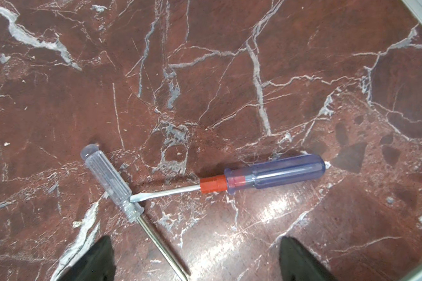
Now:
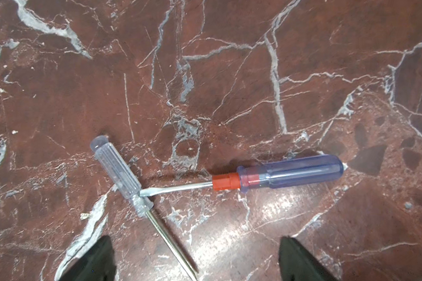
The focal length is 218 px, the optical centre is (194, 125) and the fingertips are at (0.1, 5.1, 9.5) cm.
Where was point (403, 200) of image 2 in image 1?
[385, 196]
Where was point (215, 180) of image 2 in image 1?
[203, 183]
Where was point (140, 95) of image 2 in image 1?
[129, 103]
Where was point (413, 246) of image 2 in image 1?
[397, 239]
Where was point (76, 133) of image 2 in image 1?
[67, 143]
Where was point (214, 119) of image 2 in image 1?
[200, 124]
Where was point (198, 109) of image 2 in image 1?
[185, 114]
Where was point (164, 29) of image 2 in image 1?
[150, 40]
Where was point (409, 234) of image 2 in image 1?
[393, 228]
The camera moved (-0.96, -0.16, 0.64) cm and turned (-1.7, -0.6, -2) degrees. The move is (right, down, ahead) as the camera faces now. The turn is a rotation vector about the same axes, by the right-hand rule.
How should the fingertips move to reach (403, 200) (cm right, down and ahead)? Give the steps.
In image 1: (385, 196)
Lens distortion: small
Corrected for the turn = (385, 196) rotated by (1.7, 0.6, 2) degrees = (385, 196)
Disparity in x = 385 - 403 = -18 px
Pixels from centre = 385 - 194 = 191 px
Depth = (focal length * move right - pixels from centre * move ahead) / disparity = (218 * (-0.96) - 191 * 0.64) / (-18) = (-209.28 - 122.24) / (-18) = -331.52 / (-18) = 18.4 cm
Right of the camera ≈ 17.7 cm
Down from the camera ≈ 6.0 cm
From the fingertips = (right, down, depth) - fingertips = (17.7, 6.0, 18.4) - (0.1, 5.1, 9.5) = (17.6, 0.9, 8.9) cm
Between the fingers? no
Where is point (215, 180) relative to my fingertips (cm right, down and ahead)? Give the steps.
In image 1: (203, 183)
Lens distortion: small
Corrected for the turn = (203, 183) rotated by (1.7, 0.6, 2) degrees = (203, 176)
Disparity in x = 203 - 215 = -12 px
Pixels from centre = 203 - 194 = 9 px
Depth = (focal length * move right - pixels from centre * move ahead) / disparity = (218 * (-0.96) - 9 * 0.64) / (-12) = (-209.28 - 5.76) / (-12) = -215.04 / (-12) = 17.9 cm
Right of the camera ≈ 1.7 cm
Down from the camera ≈ 4.3 cm
From the fingertips = (right, down, depth) - fingertips = (1.7, 4.3, 17.9) - (0.1, 5.1, 9.5) = (1.6, -0.8, 8.4) cm
Between the fingers? no
